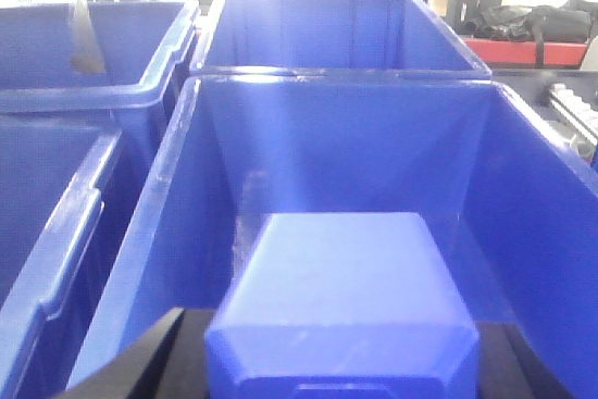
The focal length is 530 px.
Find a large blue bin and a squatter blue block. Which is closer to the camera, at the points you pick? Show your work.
Large blue bin: at (146, 38), depth: about 73.4 cm
Squatter blue block: at (344, 337), depth: about 8.4 cm
Compare the depths: 8.4 < 73.4
Answer: squatter blue block
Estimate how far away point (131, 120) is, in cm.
46.5
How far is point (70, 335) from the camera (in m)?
0.319
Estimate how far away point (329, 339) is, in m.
0.083
